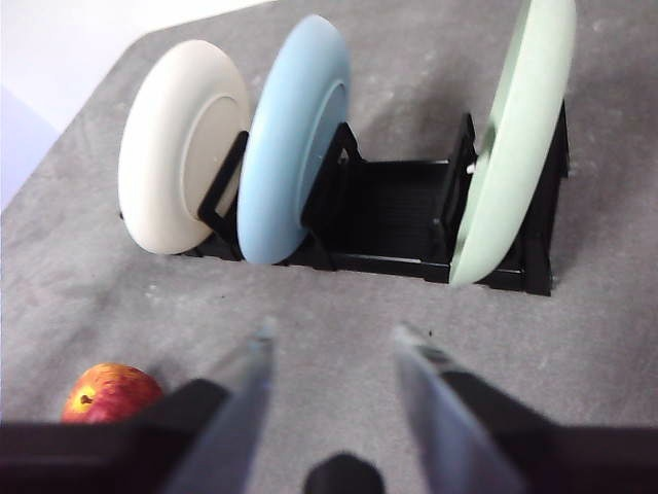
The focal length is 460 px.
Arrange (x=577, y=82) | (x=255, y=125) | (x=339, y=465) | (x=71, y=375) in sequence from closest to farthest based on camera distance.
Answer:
(x=339, y=465) → (x=255, y=125) → (x=577, y=82) → (x=71, y=375)

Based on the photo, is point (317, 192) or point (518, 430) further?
point (317, 192)

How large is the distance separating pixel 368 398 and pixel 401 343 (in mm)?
215

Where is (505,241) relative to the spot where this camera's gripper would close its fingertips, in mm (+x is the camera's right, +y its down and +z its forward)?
(90, -28, 114)

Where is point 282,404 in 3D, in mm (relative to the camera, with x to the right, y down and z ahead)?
(-44, 127, 370)

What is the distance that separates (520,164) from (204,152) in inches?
11.78

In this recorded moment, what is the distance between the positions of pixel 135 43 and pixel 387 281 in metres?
0.821

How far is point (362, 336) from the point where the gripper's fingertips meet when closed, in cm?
24.5

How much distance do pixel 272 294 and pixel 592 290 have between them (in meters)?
0.263

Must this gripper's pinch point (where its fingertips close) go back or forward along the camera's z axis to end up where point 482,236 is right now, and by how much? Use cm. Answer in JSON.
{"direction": "forward", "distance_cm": 10.4}

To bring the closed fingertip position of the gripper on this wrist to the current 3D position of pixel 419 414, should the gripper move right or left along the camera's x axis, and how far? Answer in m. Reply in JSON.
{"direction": "right", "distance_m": 0.019}

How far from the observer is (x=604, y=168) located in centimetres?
36.2

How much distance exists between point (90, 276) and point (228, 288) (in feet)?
0.728

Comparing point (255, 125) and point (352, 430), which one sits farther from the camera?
point (352, 430)

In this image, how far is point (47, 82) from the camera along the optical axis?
119.9 centimetres

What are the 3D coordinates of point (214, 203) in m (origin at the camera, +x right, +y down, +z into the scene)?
(-0.115, -0.040, 0.435)

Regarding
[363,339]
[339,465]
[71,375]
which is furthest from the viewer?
[71,375]

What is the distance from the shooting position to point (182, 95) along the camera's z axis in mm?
383

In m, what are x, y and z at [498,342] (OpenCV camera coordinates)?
(0.113, 0.068, 0.326)

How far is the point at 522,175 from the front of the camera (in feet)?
0.727

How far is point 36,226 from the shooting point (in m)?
0.694

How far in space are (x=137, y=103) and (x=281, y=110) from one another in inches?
6.18

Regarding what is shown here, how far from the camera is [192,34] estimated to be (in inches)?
32.84

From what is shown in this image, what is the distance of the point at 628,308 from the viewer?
0.303 metres

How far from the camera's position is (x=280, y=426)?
36.1cm

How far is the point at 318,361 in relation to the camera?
1.235 ft
